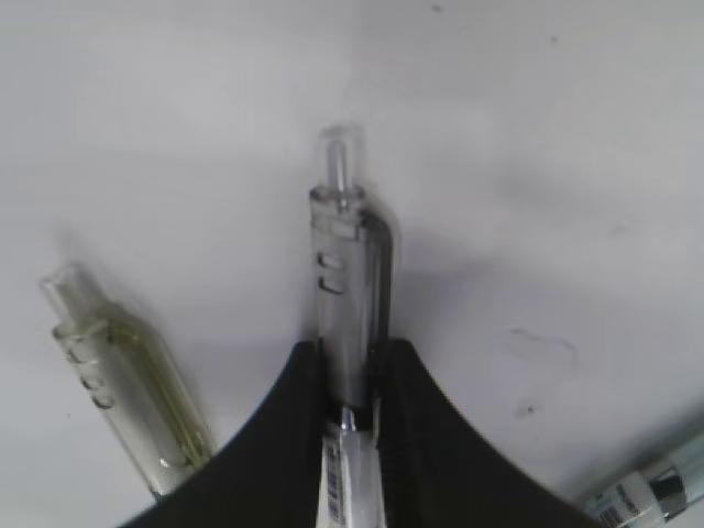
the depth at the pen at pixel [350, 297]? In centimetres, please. approx. 10.6 cm
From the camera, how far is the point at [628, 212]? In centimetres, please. approx. 10.7 cm
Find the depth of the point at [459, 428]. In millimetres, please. approx. 82 mm
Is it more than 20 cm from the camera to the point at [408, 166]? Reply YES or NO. NO
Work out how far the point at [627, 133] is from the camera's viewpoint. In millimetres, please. approx. 101 mm
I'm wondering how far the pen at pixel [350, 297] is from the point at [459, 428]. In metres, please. approx. 0.034 m
